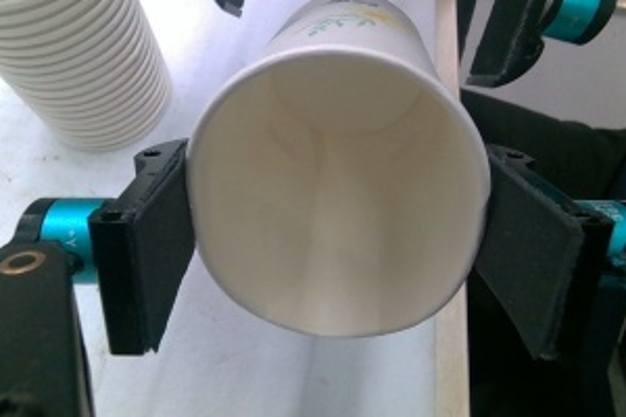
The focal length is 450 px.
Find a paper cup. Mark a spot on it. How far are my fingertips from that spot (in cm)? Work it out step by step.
Where the fingertips would meet: at (326, 196), depth ≈ 11.4 cm
Paper cup: at (339, 180), depth ≈ 14.2 cm
Ahead = object depth - fingertip depth = 14.2 - 11.4 = 2.8 cm
Right of the fingertips ≈ 0.6 cm
Down from the fingertips ≈ -0.3 cm
Distance = √(ahead² + right² + down²) = √(2.8² + 0.6² + (-0.3)²) = 2.9 cm
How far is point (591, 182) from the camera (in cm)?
32.0
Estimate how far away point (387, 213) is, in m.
0.123
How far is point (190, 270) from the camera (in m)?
0.212
